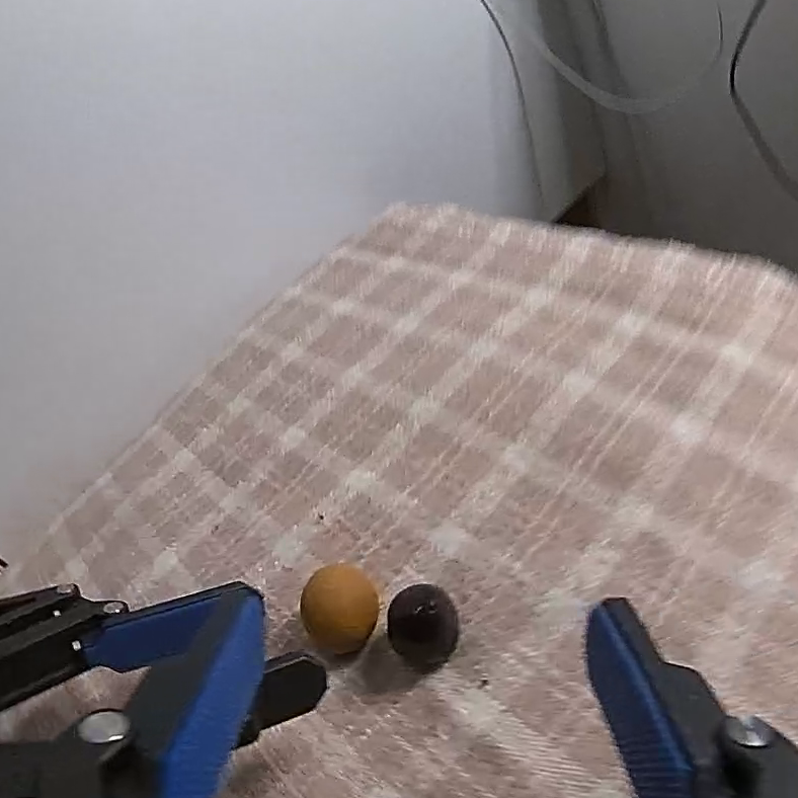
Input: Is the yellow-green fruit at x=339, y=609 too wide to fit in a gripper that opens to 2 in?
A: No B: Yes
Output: A
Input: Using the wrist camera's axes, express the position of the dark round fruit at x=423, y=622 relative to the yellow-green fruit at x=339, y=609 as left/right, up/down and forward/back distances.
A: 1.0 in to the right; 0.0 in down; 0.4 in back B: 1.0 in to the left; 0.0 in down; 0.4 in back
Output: A
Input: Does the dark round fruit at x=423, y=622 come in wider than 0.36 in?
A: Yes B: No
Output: A
